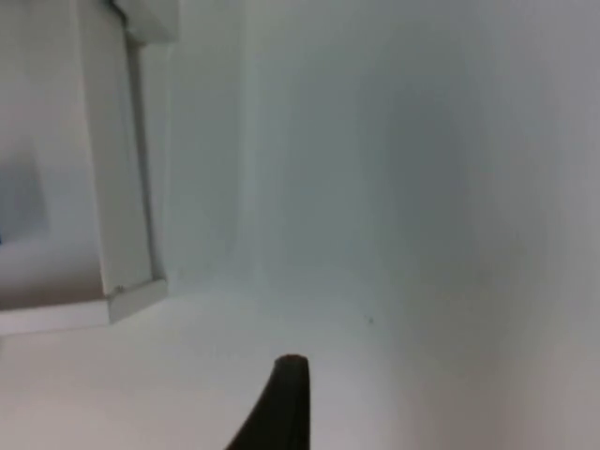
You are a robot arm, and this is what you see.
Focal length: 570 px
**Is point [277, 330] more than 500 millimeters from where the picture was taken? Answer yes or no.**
No

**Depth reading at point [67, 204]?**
Approx. 346 millimeters

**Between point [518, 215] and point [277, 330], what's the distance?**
Approx. 147 millimeters

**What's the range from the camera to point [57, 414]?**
Approx. 336 millimeters

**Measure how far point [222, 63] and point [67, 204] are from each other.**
Approx. 126 millimeters

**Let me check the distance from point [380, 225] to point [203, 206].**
Approx. 103 millimeters

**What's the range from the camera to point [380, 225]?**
Approx. 321 millimeters

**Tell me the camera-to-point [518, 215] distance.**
Approx. 312 millimeters

